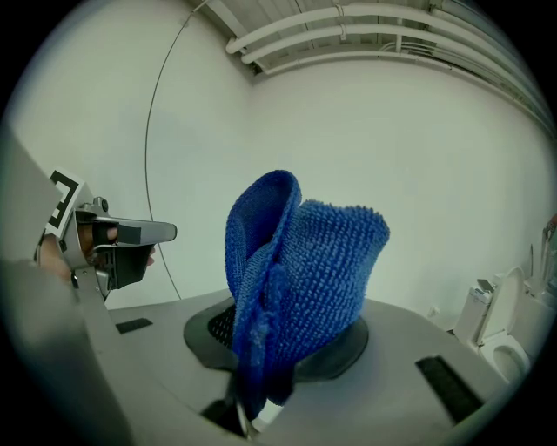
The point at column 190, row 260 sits 23.1 inches from the camera.
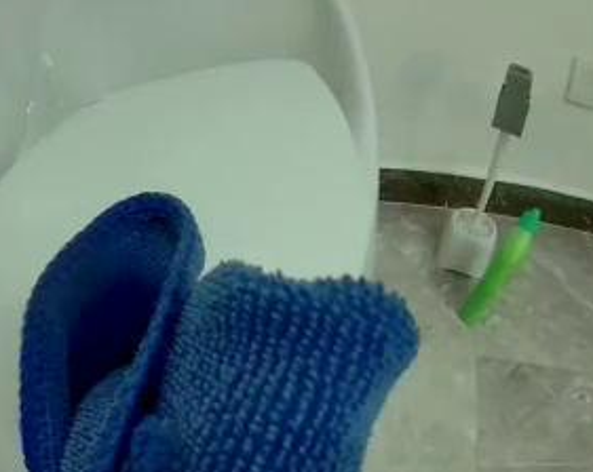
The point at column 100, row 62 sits 13.9 inches from the camera.
